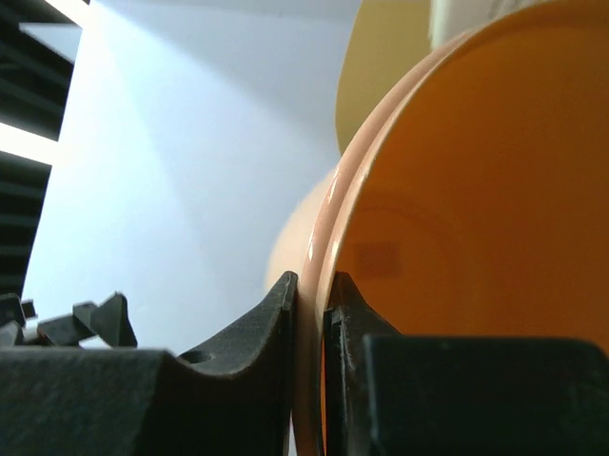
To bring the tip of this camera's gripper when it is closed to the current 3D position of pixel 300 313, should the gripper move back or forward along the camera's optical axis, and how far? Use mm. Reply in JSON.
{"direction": "back", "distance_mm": 35}

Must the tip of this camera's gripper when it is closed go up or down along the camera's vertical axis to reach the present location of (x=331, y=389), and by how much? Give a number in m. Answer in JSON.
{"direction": "down", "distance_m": 0.020}

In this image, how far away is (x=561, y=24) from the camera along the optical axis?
153 millimetres

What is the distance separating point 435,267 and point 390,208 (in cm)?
4.0

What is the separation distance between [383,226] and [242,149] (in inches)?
25.30

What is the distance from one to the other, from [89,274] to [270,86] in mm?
513

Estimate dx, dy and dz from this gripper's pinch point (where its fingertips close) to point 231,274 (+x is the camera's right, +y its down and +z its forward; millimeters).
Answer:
(-138, 68, 635)

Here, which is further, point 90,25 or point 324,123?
point 90,25

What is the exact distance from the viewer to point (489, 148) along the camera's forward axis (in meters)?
0.179

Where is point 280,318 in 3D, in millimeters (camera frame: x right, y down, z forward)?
(-5, 21, 97)

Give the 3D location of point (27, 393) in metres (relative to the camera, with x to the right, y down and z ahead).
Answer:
(-0.021, 0.013, 0.033)

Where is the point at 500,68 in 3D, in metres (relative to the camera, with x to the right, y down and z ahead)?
(0.078, -0.063, 0.158)

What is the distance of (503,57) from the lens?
156mm

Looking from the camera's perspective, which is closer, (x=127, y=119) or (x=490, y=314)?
(x=490, y=314)

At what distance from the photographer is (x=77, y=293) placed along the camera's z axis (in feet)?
2.807

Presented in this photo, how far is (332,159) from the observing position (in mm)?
748

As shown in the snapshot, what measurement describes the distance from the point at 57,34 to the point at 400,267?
1.269 meters

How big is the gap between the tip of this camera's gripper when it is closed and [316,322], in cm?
4.1

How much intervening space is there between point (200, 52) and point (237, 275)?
438mm

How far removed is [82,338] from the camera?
0.484 meters

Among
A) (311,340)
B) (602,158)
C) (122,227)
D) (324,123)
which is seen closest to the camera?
(311,340)

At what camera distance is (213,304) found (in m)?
0.789

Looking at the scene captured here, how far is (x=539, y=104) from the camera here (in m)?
0.169

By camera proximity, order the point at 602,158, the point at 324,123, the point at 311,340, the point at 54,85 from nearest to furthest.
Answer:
the point at 311,340, the point at 602,158, the point at 324,123, the point at 54,85

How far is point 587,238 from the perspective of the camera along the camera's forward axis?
19.0 cm

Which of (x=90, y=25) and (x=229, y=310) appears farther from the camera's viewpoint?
(x=90, y=25)

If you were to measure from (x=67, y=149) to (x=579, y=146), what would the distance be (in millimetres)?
932
